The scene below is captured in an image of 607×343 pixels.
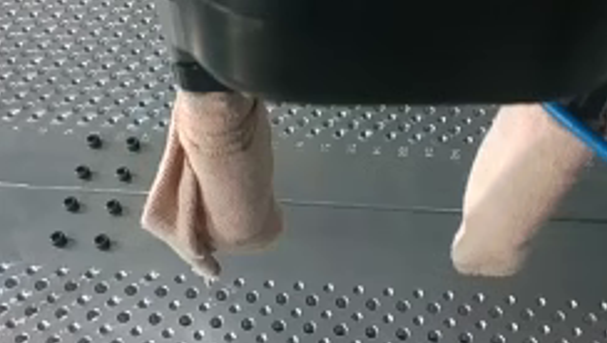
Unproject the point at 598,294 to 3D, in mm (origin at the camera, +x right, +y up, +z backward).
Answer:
(197, -82, -499)

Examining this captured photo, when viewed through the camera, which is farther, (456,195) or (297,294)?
(456,195)

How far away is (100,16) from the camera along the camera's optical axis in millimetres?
689

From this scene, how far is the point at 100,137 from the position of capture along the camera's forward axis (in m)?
0.59

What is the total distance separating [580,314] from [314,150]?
22.5 centimetres

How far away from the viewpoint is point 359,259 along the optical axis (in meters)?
0.52

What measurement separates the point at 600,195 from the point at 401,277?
16.7 centimetres

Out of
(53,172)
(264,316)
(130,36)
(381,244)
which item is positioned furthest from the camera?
(130,36)

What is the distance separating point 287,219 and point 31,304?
17.9 cm

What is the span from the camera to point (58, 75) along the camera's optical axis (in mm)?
640

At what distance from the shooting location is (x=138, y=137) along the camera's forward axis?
1.947 feet

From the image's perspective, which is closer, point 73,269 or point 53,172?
point 73,269

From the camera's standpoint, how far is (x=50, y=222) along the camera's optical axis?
0.55 metres

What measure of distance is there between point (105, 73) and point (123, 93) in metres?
0.03

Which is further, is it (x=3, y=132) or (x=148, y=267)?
(x=3, y=132)

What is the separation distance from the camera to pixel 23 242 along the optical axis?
0.53m

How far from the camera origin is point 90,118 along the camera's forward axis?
0.61 metres

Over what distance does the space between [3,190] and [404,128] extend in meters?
0.30

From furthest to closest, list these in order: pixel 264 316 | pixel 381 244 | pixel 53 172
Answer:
pixel 53 172, pixel 381 244, pixel 264 316

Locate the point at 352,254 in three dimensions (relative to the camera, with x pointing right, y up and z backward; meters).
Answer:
(0.034, -0.058, -0.523)

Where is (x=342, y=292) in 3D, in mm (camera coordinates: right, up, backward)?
(26, -81, -504)

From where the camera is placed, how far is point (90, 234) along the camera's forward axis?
0.54m

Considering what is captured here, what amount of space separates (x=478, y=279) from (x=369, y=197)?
100 mm
